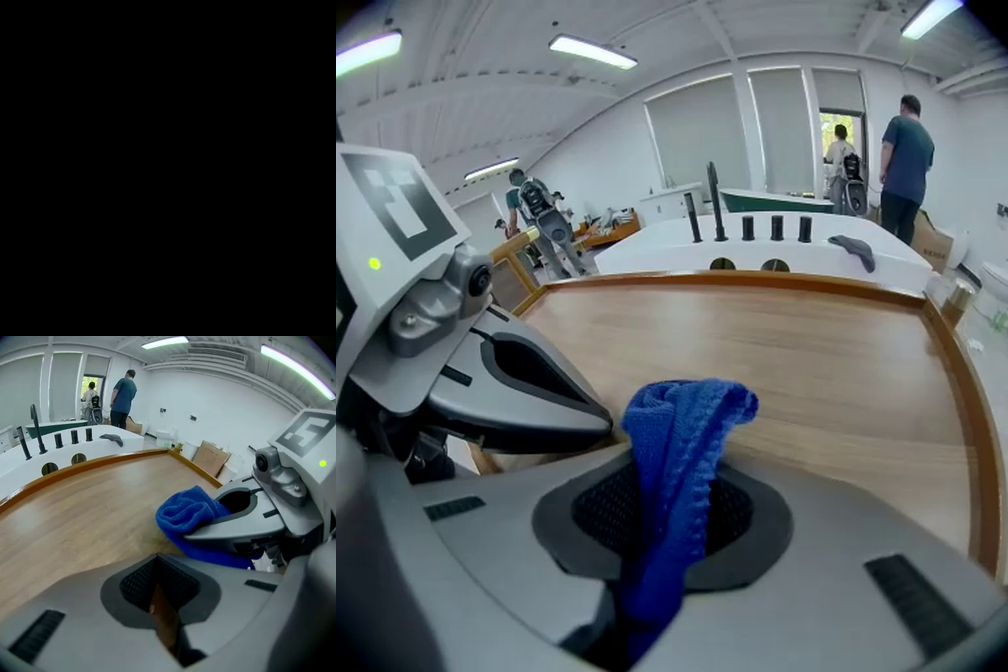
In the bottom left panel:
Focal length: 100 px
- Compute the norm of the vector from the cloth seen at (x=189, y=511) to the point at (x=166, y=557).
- 2.1 inches
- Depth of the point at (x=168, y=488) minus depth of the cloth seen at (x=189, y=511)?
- 3.5 inches
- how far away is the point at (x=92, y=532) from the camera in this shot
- 3.7 inches
